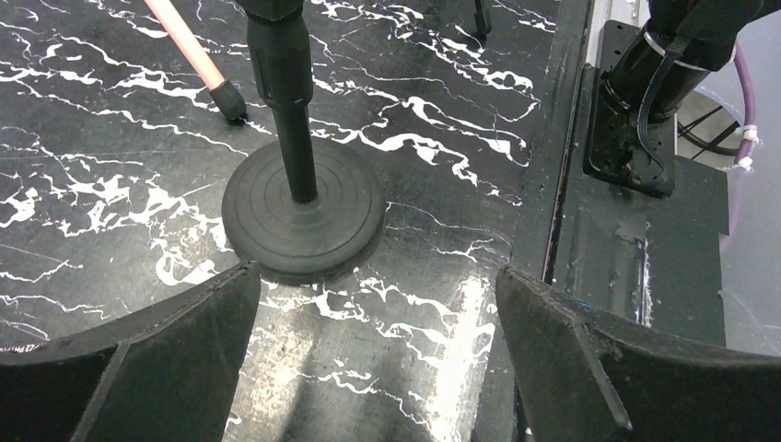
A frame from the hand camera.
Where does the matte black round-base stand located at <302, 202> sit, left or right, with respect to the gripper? left
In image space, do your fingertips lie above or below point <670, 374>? above
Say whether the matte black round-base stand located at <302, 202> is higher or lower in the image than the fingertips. higher
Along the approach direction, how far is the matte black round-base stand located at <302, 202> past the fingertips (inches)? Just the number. 3.7
